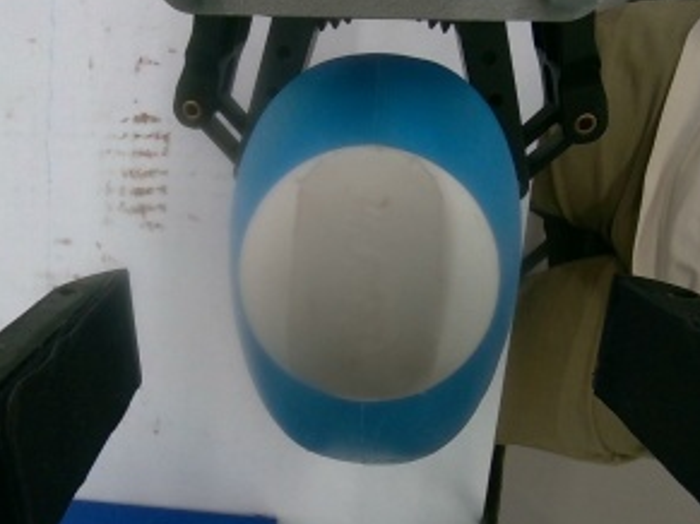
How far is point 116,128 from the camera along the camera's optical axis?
0.313 m

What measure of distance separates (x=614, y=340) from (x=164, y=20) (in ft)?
1.006

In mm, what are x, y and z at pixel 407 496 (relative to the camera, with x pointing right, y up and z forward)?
(38, -156, 350)

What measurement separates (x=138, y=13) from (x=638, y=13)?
0.355 meters

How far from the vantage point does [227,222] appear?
0.321 meters

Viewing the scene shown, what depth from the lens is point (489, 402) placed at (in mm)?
343

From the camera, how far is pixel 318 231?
9.1 cm

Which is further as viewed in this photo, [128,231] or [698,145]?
[698,145]

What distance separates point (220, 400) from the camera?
0.338 m

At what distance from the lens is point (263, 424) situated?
0.340 m

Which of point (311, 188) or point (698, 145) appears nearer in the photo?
point (311, 188)

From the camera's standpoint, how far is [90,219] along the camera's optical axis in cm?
32.0

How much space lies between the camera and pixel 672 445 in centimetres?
8.4

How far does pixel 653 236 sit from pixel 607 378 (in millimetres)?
352

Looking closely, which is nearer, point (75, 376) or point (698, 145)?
point (75, 376)

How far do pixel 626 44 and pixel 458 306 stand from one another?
15.11 inches

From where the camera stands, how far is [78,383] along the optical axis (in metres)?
0.074

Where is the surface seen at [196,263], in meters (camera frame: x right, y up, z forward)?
(-0.098, -0.001, 0.325)

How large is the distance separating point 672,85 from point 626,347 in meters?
0.361

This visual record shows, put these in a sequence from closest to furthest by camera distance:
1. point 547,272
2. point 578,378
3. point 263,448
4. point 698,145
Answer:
point 263,448, point 698,145, point 578,378, point 547,272

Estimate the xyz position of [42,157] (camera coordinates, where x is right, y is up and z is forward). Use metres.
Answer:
(-0.195, 0.066, 0.314)

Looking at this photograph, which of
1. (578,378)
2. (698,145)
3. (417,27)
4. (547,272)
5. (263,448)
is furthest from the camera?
(547,272)

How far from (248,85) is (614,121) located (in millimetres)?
273
